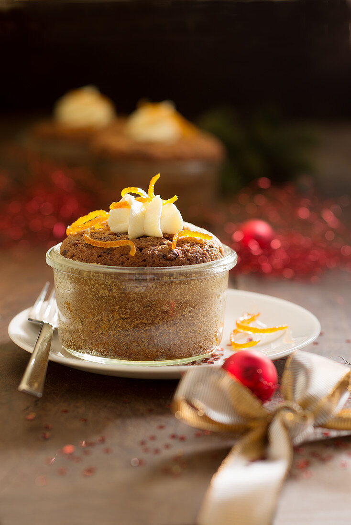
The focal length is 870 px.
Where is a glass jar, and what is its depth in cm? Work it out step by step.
Location: (141, 310)
Opposite edges: (59, 309), (223, 310)
Apparent size = sqrt((223 - 59)^2 + (310 - 309)^2) = 164 px
Physical size ≈ 8.6 cm
Depth = focal length * physical size / apparent size = 870 * 8.6 / 164 = 45.6 cm
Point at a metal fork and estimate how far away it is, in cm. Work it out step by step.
Location: (41, 343)
Opposite edges: (32, 394), (48, 281)
Apparent size = sqrt((48 - 32)^2 + (394 - 281)^2) = 114 px
Physical size ≈ 6.1 cm
Depth = focal length * physical size / apparent size = 870 * 6.1 / 114 = 46.6 cm
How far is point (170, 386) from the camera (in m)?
0.457
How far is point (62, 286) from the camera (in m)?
0.477
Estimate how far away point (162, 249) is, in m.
0.465
